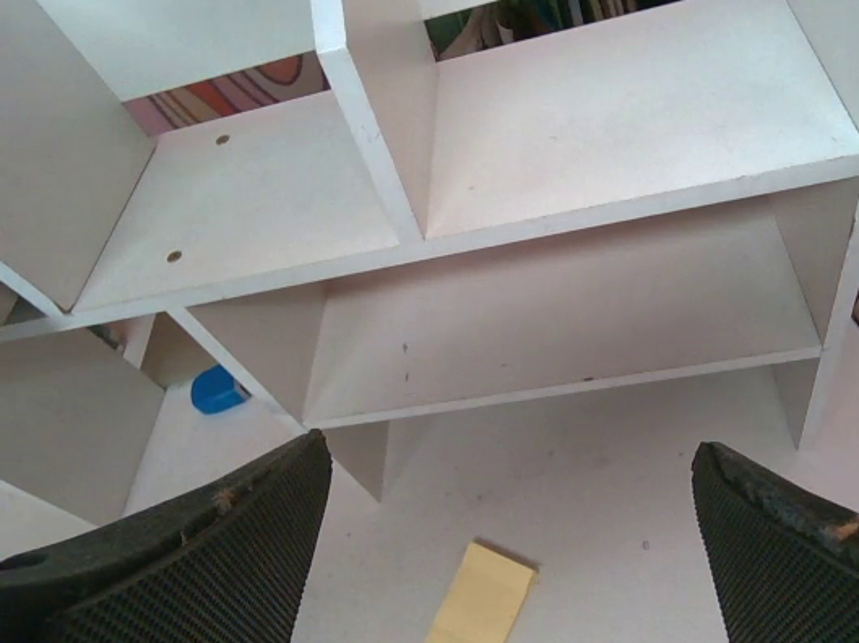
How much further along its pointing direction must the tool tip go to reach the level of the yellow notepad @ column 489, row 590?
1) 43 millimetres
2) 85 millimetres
2) 85 millimetres
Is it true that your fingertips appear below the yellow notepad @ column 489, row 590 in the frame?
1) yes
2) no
2) no
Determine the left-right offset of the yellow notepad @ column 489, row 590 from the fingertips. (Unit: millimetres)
left by 18 millimetres
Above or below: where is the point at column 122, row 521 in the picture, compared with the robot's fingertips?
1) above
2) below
2) below
